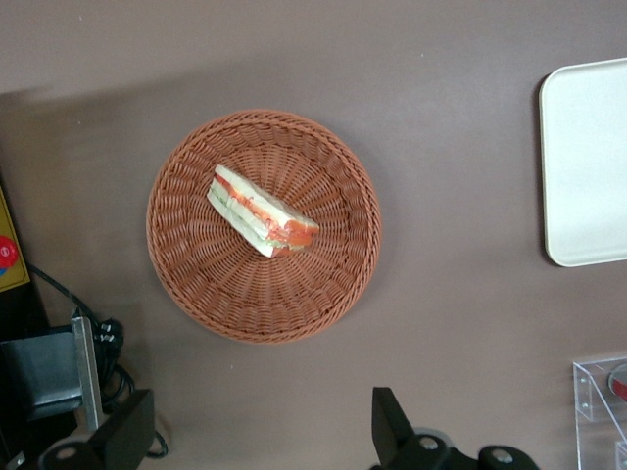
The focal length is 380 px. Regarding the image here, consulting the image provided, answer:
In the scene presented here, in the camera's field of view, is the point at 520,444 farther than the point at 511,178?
Yes

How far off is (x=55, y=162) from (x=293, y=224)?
1.180 feet

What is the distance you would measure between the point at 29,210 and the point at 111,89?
0.204 meters

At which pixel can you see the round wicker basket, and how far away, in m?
[196,284], 0.513 m

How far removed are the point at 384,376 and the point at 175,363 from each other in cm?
30.9

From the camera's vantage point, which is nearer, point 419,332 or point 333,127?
point 333,127

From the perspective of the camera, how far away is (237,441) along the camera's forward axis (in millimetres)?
576

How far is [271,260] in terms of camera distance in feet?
1.711

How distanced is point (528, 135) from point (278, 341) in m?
0.434

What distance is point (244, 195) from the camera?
1.436ft

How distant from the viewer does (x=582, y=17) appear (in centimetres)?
48.9

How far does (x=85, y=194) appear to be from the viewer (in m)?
0.524

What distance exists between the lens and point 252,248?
0.516 meters

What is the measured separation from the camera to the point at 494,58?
0.497 m

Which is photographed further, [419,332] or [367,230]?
[419,332]

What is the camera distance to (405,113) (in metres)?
0.507

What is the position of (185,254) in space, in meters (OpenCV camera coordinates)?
(-0.177, 0.019, 0.515)

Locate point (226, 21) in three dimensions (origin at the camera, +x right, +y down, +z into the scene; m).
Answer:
(-0.116, -0.285, 0.492)
